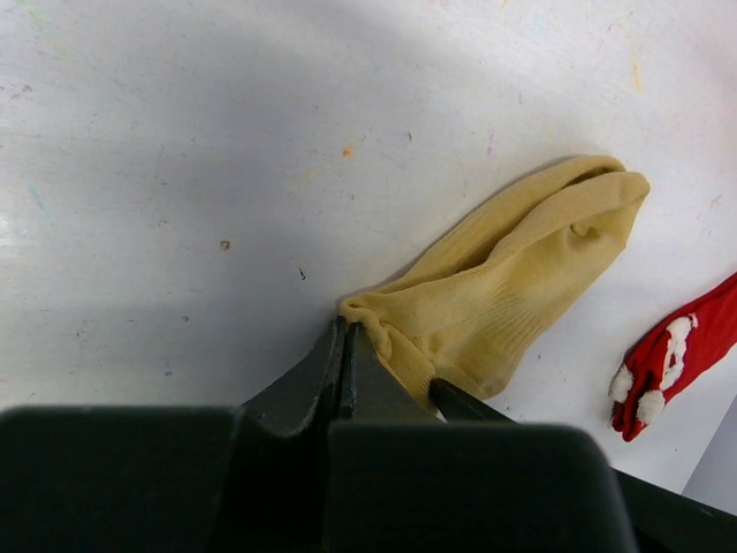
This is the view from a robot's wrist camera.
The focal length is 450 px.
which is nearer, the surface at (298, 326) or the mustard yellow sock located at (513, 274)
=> The surface at (298, 326)
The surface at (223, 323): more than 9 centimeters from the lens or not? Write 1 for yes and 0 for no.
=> 1
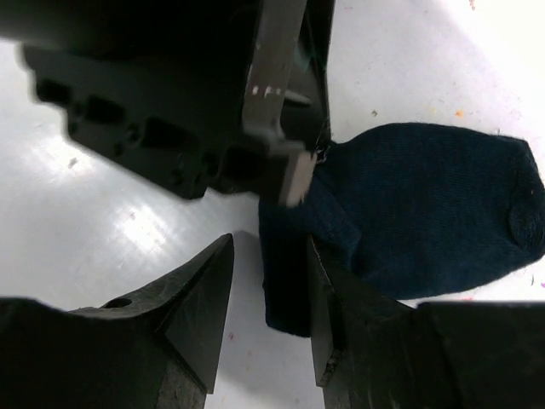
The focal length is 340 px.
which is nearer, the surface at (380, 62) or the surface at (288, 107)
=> The surface at (288, 107)
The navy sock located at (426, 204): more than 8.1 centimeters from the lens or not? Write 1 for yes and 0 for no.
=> 1
